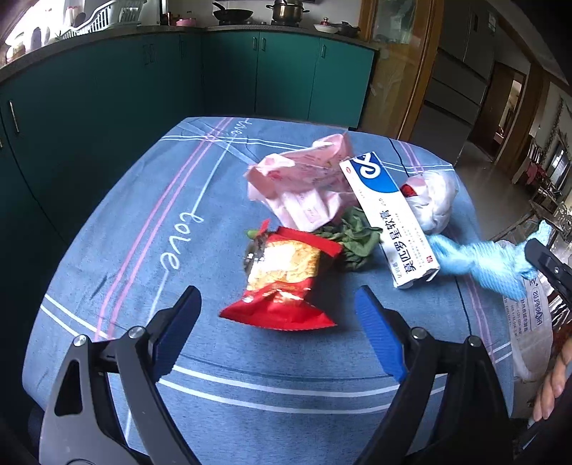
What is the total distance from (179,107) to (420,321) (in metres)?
1.497

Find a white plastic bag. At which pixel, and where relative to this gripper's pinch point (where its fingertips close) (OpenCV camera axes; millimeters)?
[436,200], offset (159, -64, 45)

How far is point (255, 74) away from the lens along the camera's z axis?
52.75 inches

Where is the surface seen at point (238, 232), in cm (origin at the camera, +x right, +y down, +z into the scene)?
(-3.6, 0.2, 20.2)

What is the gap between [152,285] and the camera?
0.155 meters

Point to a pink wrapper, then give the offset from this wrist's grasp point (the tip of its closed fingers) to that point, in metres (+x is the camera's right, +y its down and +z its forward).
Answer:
(304,186), offset (0.025, -0.075, 0.068)

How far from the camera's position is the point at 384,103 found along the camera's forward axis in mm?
1178

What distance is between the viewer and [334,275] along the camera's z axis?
0.583ft

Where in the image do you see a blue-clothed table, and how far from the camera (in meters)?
(125, 233), 0.187 meters

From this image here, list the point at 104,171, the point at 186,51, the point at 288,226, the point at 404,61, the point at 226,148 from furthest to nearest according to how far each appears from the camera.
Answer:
the point at 186,51 → the point at 404,61 → the point at 104,171 → the point at 226,148 → the point at 288,226

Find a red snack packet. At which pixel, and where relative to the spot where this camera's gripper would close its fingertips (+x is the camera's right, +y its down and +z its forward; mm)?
(282,283), offset (4, 0, 13)

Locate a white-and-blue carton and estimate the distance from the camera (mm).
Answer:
(390, 218), 170 mm

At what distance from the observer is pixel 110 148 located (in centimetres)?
62.1

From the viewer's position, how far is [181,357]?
0.401ft

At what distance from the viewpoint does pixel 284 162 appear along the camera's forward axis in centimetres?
17.7

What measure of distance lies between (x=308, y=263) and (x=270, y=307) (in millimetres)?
39

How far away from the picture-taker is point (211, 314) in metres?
0.147

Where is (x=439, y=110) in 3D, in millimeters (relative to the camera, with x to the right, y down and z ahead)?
(1326, -974, 1216)

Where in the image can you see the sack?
(529, 322)

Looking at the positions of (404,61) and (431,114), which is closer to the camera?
(404,61)

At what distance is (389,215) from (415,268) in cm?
5.0

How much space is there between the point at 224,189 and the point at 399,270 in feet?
0.645

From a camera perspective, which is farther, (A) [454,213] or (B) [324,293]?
(A) [454,213]
